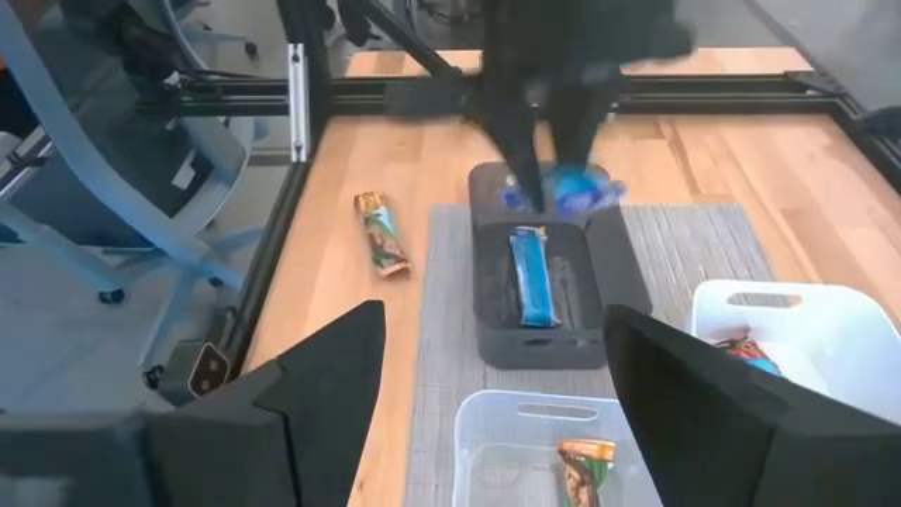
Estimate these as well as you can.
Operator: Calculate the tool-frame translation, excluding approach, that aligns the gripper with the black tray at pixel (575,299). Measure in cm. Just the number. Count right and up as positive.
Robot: [+11.2, -14.7]
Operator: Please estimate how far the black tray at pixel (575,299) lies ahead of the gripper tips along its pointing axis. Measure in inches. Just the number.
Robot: 12.3
